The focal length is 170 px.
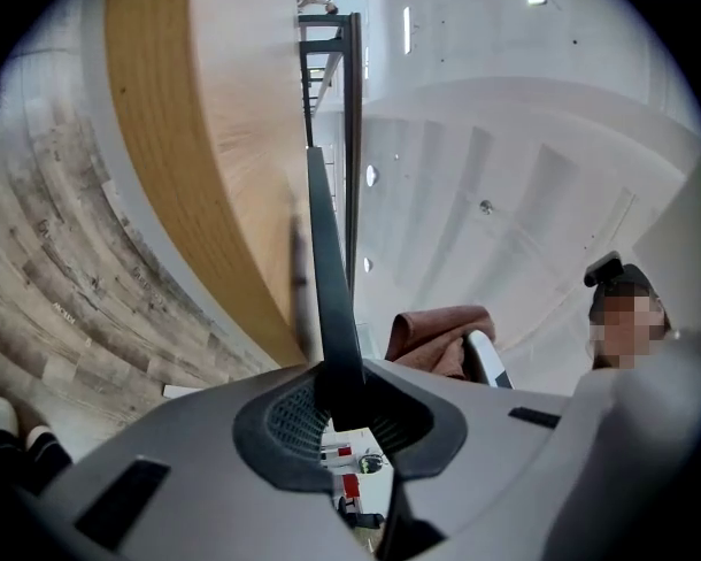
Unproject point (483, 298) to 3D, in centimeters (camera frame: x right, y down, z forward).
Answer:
(240.7, 33.2, 275.2)

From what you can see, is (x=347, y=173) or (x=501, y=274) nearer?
(x=347, y=173)

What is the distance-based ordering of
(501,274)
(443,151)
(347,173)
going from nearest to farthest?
(347,173), (501,274), (443,151)

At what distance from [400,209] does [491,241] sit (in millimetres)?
3075

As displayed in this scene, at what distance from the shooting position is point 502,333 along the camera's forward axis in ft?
7.632

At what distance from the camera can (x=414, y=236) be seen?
4673 mm

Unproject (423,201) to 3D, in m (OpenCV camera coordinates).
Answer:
(1.874, -2.002, 4.061)

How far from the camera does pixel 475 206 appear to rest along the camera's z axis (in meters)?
2.677

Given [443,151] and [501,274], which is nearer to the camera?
[501,274]

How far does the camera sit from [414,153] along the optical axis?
391.2 centimetres

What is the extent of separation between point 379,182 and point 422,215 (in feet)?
8.625

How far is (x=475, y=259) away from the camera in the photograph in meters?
2.873

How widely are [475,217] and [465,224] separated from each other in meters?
0.255

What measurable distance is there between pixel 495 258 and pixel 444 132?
292.0 cm

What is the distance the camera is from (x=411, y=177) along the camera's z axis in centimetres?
422.8

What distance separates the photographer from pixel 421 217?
4.249m

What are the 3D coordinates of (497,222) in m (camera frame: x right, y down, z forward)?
(2.396, -0.930, 2.304)

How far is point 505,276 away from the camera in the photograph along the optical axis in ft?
7.515

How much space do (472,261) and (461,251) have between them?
352 millimetres

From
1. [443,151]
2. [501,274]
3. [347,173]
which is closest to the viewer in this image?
[347,173]

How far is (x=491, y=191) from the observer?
2.281 meters

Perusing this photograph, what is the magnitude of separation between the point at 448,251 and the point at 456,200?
108.0cm
